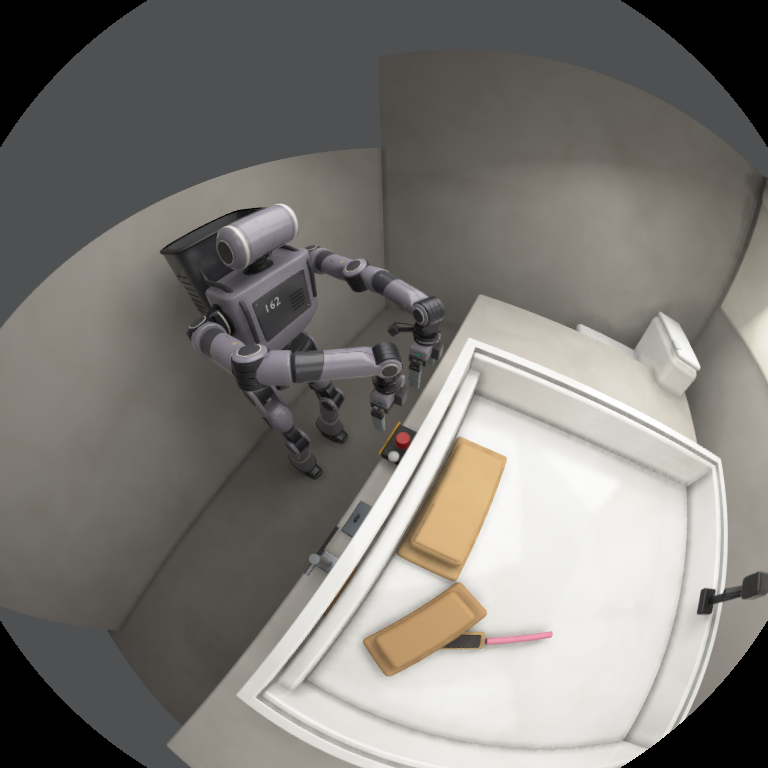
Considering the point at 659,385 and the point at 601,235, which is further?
the point at 601,235

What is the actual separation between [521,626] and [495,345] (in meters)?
1.219

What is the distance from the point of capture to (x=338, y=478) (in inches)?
63.08

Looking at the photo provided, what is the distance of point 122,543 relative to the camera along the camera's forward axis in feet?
2.701

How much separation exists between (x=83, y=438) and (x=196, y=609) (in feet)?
3.939

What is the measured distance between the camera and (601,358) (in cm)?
123.1

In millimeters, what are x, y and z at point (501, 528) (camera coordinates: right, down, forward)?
(370, 455, 718)

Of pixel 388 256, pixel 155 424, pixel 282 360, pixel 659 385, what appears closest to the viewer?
pixel 282 360

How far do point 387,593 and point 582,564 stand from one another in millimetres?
648

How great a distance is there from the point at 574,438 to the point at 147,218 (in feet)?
6.275

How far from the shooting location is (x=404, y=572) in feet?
2.142

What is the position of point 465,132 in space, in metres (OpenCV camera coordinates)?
(0.556, -1.717, 1.230)

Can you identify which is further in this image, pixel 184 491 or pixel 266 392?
pixel 184 491

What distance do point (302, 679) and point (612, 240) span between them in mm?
2626

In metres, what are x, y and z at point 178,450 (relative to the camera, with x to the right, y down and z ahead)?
(-1.121, 0.363, 1.157)

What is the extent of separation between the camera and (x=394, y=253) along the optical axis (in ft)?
7.489

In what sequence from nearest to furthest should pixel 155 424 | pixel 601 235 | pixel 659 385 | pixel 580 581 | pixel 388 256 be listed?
1. pixel 580 581
2. pixel 155 424
3. pixel 659 385
4. pixel 601 235
5. pixel 388 256

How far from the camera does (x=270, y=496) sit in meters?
1.512

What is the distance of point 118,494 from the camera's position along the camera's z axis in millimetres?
815

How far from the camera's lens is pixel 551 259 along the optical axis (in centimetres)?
159.1

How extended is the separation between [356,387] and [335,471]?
692mm

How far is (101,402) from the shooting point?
0.693m

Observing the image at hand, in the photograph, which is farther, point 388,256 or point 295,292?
point 388,256
